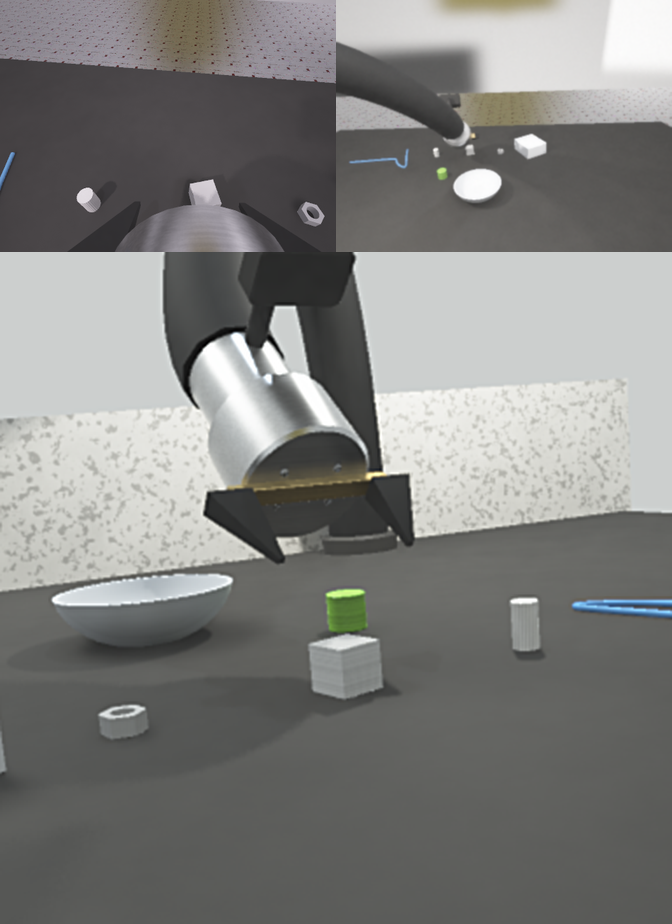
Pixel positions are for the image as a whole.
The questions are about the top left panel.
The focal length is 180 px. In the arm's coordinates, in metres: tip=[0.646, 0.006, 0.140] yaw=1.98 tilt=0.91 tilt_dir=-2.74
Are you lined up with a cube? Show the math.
Cube: at (203, 193)
Going straight down, the gripper lands at: (185, 226)
Offset right in the picture ≈ 0.019 m
Offset up in the picture ≈ 0.024 m
Picture right, in the arm's axes = (cos(yaw), sin(yaw)) = (cos(1.98), sin(1.98)) = (-0.398, 0.917)
Picture up, in the arm's axes = (-sin(yaw), cos(yaw)) = (-0.917, -0.398)
Move = offset right × picture right + offset up × picture up = 0.019 × (-0.398, 0.917) + 0.024 × (-0.917, -0.398) = (-0.030, 0.008) m
Goal = tip + move = (0.646, 0.006) + (-0.030, 0.008) = (0.616, 0.014) m
Distance to move = √((-0.030)² + 0.008²) = 0.031 m
Lined up (within 0.02 m)? 0.031 ≥ 0.02, so no
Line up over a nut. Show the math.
Nut: at (313, 211)
Going straight down, the gripper lands at: (185, 226)
Offset right in the picture ≈ 0.141 m
Offset up in the picture ≈ 0.016 m
Picture right, in the arm's axes = (cos(yaw), sin(yaw)) = (cos(1.98), sin(1.98)) = (-0.398, 0.917)
Picture up, in the arm's axes = (-sin(yaw), cos(yaw)) = (-0.917, -0.398)
Move = offset right × picture right + offset up × picture up = 0.141 × (-0.398, 0.917) + 0.016 × (-0.917, -0.398) = (-0.071, 0.123) m
Goal = tip + move = (0.646, 0.006) + (-0.071, 0.123) = (0.575, 0.129) m
Distance to move = √((-0.071)² + 0.123²) = 0.142 m
Lined up to begin with (within 0.02 m)? 0.142 ≥ 0.02, so no
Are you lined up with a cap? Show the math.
Cap: at (88, 200)
Going straight down, the gripper lands at: (185, 226)
Offset right in the picture ≈ -0.097 m
Offset up in the picture ≈ 0.016 m
Picture right, in the arm's axes = (cos(yaw), sin(yaw)) = (cos(1.98), sin(1.98)) = (-0.398, 0.917)
Picture up, in the arm's axes = (-sin(yaw), cos(yaw)) = (-0.917, -0.398)
Move = offset right × picture right + offset up × picture up = -0.097 × (-0.398, 0.917) + 0.016 × (-0.917, -0.398) = (0.024, -0.095) m
Goal = tip + move = (0.646, 0.006) + (0.024, -0.095) = (0.670, -0.089) m
Distance to move = √(0.024² + (-0.095)²) = 0.098 m
Lined up (within 0.02 m)? 0.098 ≥ 0.02, so no
